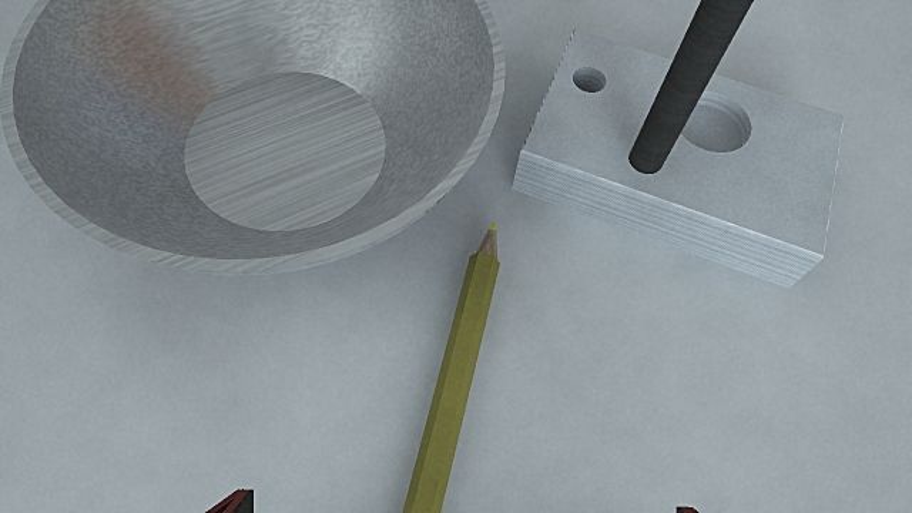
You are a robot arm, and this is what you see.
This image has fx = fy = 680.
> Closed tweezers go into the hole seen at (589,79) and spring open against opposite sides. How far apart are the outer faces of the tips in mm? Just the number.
11
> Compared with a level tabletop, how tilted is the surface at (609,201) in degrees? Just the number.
90
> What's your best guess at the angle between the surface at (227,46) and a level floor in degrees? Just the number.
45
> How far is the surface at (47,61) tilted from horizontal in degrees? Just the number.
61
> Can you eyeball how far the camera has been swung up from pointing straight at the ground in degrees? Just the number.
29
